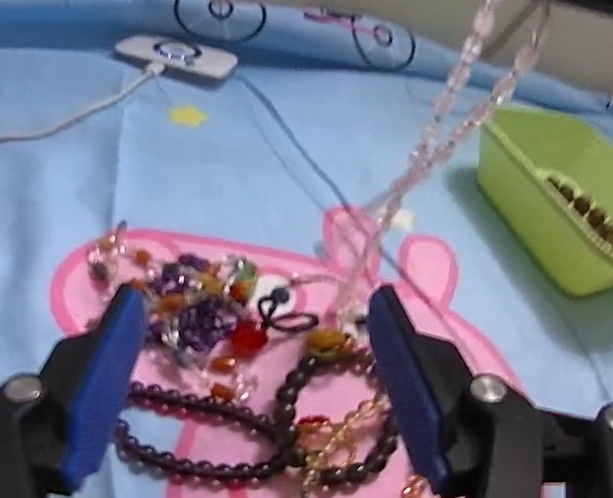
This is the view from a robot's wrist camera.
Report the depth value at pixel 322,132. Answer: Its depth is about 33.7 centimeters.
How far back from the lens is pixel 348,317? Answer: 22.9 centimeters or so.
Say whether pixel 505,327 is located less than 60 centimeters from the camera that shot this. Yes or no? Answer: Yes
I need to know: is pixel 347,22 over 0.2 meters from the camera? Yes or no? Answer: Yes
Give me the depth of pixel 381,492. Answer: Somewhere near 17.2 centimeters.
